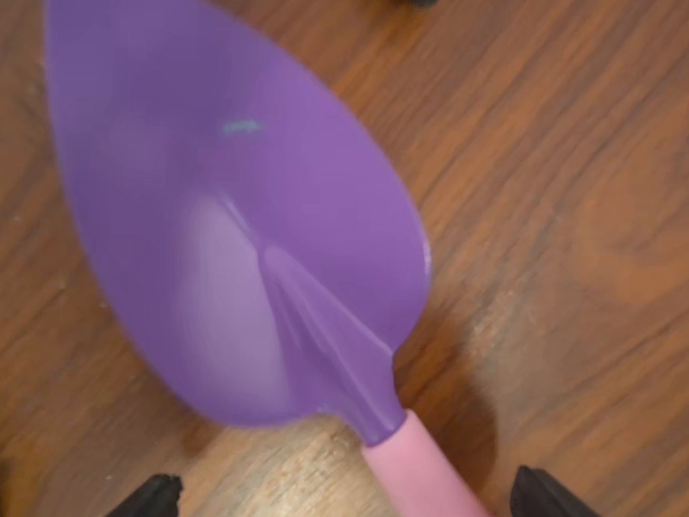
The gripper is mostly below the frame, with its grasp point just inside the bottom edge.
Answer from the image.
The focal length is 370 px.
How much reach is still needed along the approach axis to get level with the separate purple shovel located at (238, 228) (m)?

0.032

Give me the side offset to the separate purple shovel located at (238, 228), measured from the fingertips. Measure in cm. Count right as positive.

-3.0

